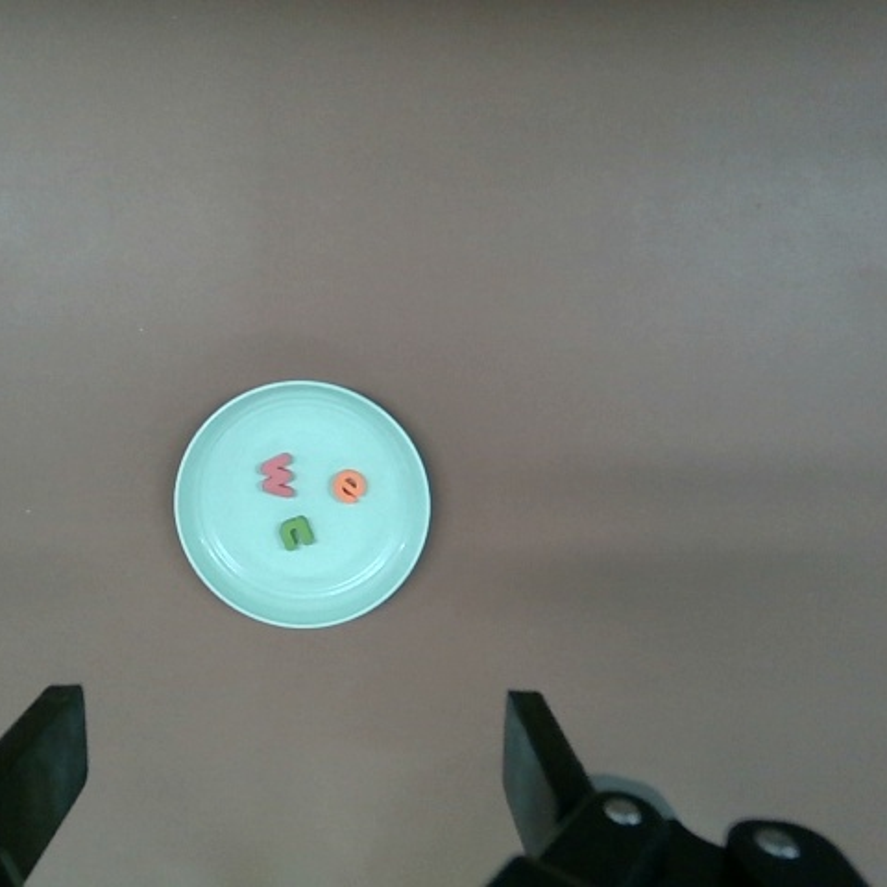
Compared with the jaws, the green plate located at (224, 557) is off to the left.
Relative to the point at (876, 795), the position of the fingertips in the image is higher.
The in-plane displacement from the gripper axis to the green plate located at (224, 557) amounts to 9 centimetres to the left and 8 centimetres down.
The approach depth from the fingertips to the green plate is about 41 centimetres.
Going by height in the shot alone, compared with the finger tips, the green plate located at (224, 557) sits higher.
